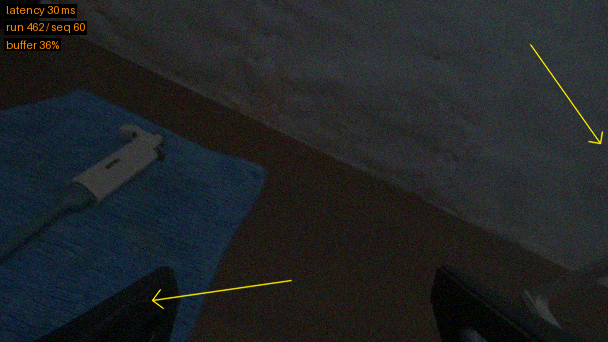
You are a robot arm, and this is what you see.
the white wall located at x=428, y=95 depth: 555 mm
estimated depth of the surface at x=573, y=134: 553 mm
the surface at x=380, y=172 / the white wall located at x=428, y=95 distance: 171 mm
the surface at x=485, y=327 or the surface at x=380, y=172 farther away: The surface at x=380, y=172
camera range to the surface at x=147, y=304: 83 mm
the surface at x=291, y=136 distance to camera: 618 mm
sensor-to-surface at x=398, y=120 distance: 580 mm
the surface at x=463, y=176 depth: 607 mm
